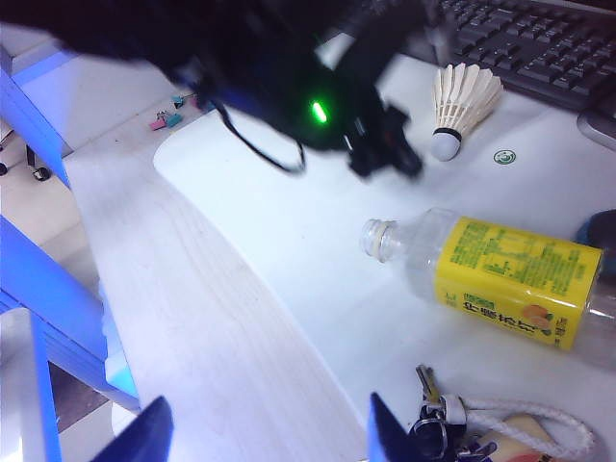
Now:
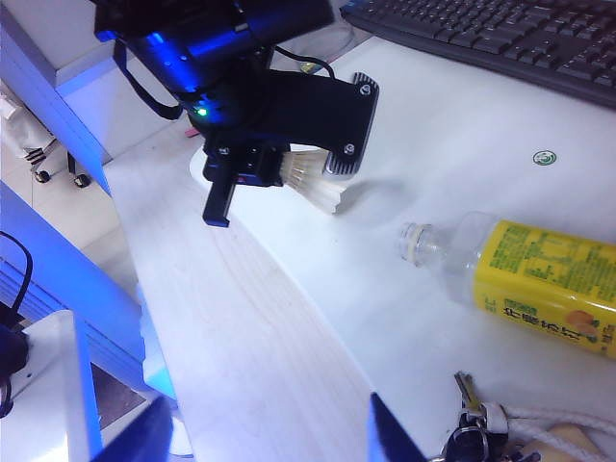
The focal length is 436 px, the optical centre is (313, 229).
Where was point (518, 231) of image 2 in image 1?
[477, 228]
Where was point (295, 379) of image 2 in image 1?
[260, 376]
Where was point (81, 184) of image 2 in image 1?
[41, 177]
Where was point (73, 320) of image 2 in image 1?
[30, 318]
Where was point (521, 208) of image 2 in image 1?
[481, 205]
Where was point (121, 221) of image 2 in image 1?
[81, 216]
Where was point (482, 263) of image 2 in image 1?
[443, 258]
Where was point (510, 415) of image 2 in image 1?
[469, 406]
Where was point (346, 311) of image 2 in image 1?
[312, 307]
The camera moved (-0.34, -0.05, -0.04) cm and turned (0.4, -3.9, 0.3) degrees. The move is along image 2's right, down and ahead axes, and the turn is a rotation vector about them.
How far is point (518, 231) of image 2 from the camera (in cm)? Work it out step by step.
In image 1: (477, 228)
Lens distortion: small
With the camera's turn undone = (477, 228) rotated by (-0.4, 3.9, -0.3) degrees = (512, 230)
Shift in x = 512 − 518 = -6 px, too small to triangulate
Estimated depth ≈ 27.8 cm
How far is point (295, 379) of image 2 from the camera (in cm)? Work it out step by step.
In image 1: (260, 376)
Lens distortion: small
With the camera's turn undone = (260, 376) rotated by (-0.4, 3.9, -0.3) degrees = (291, 379)
Shift in x = 291 − 295 = -4 px, too small to triangulate
Estimated depth ≈ 39.0 cm
